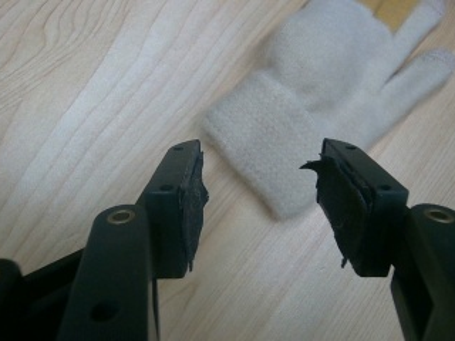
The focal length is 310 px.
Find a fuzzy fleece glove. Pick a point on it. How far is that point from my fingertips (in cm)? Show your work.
Where the fingertips would meet: pixel (267, 176), depth ≈ 11.2 cm
Fuzzy fleece glove: pixel (333, 88), depth ≈ 17.2 cm
Forward = object depth − fingertip depth = 17.2 − 11.2 = 6.0 cm
Right of the fingertips ≈ 4.2 cm
Down from the fingertips ≈ -4.8 cm
Distance = √(forward² + right² + down²) = √(6.0² + 4.2² + (-4.8)²) = 8.8 cm
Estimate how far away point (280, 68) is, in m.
0.163
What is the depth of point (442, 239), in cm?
6.5
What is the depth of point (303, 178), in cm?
16.6
